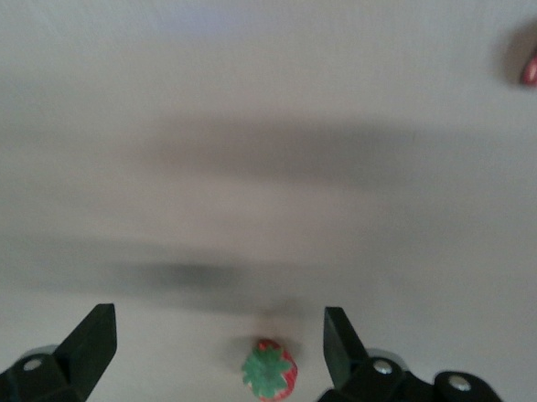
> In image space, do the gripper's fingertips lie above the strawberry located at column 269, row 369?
Yes.
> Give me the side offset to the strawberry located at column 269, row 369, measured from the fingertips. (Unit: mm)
24 mm right.
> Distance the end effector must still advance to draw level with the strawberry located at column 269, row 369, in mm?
34 mm.
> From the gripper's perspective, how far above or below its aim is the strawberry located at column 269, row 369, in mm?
52 mm down.
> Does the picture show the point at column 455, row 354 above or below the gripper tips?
Below.
